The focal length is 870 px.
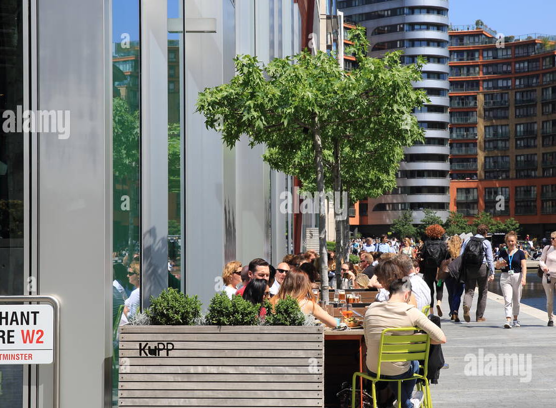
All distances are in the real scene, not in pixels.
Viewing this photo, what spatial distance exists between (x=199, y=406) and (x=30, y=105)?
2.72 m

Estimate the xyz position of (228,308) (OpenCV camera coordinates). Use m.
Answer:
(-0.37, 0.80, 6.67)

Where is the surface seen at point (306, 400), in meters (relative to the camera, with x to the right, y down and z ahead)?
(0.21, 1.49, 6.56)

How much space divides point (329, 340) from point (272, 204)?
50.2 feet

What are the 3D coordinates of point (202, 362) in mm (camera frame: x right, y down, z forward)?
(-569, 1203, 6606)

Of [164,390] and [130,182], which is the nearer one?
[164,390]

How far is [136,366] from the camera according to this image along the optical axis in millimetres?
6618

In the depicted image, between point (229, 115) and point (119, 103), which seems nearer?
point (119, 103)

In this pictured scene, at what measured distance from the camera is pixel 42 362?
678 cm

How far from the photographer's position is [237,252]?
14474 mm

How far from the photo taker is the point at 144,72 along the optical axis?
8.83 metres

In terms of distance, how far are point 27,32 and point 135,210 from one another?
6.29ft

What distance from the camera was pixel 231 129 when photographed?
11.0 meters

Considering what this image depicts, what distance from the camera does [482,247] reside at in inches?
684

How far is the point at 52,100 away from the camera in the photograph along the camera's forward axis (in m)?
6.98

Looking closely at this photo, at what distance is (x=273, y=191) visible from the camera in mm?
23643

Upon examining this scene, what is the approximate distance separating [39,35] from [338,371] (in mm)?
3929

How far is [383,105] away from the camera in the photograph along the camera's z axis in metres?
10.8

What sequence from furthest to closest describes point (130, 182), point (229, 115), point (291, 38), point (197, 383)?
1. point (291, 38)
2. point (229, 115)
3. point (130, 182)
4. point (197, 383)

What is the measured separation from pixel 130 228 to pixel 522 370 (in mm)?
5524

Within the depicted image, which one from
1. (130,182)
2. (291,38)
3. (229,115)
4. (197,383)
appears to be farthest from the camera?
(291,38)

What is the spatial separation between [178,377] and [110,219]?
142 centimetres
